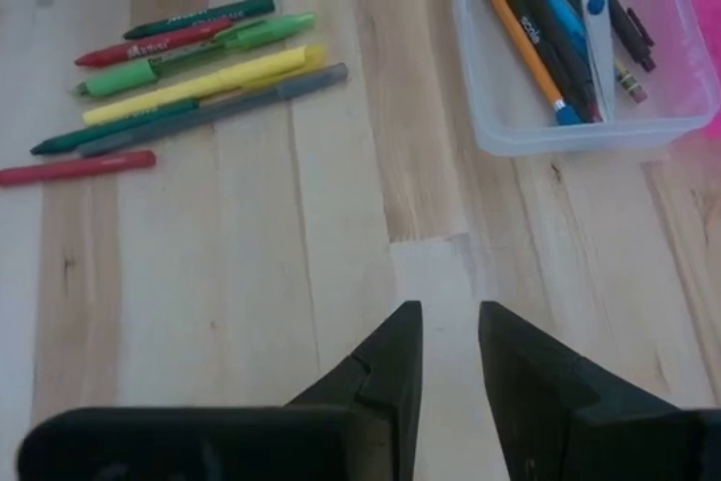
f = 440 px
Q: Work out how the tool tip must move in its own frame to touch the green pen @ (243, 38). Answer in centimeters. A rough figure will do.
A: left by 11 centimeters / up by 8 centimeters / forward by 18 centimeters
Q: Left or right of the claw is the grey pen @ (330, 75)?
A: left
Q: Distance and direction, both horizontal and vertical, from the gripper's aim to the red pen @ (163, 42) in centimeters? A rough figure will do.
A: left by 15 centimeters / up by 8 centimeters
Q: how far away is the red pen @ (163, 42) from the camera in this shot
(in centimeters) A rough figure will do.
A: 25 centimeters
